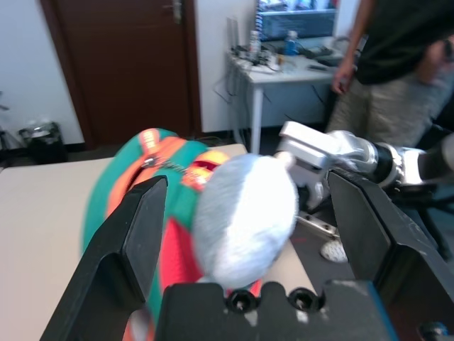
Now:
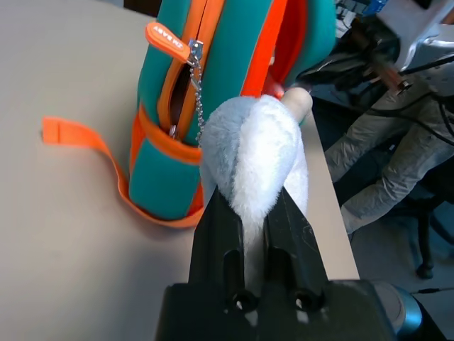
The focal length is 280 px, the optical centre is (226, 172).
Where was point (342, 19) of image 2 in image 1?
[267, 64]
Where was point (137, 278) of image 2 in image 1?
out of view
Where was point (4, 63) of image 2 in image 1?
out of view
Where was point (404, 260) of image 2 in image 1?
hidden
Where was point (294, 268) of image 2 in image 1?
on the gripper
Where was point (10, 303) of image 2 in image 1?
out of view
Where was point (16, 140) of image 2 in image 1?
out of view
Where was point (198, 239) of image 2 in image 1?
on the gripper
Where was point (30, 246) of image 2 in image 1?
out of view
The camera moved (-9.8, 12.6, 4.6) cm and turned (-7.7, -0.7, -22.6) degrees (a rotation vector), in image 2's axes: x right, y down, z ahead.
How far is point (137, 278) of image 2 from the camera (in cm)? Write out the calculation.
In image 1: out of view, so can't triangulate
Depth ≈ 22.4 cm
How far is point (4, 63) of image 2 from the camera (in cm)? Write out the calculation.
In image 1: out of view, so can't triangulate
Depth ≈ 36.0 cm
